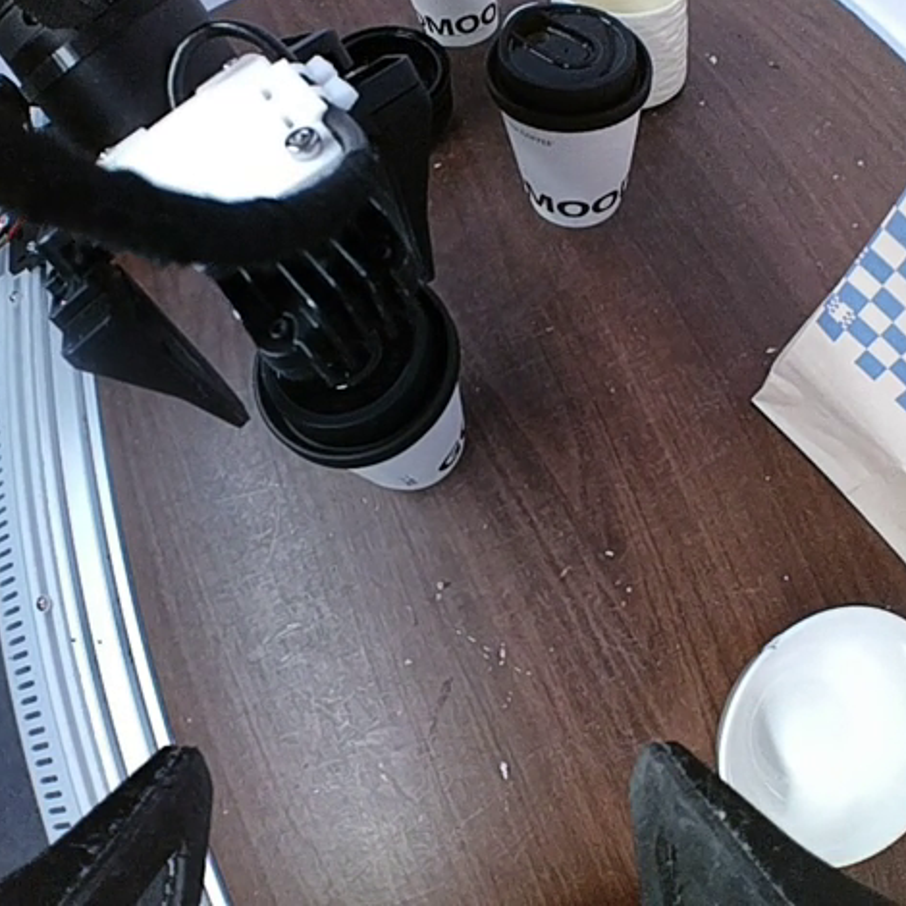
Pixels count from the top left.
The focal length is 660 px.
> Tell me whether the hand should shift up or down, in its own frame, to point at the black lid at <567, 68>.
Up
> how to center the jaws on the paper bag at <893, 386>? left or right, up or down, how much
Right: 19.1 centimetres, then up: 2.1 centimetres
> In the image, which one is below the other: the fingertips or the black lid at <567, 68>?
The fingertips
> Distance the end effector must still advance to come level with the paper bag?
13.9 centimetres
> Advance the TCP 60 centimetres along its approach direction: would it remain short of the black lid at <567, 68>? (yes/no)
No
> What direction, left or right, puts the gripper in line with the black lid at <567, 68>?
Right
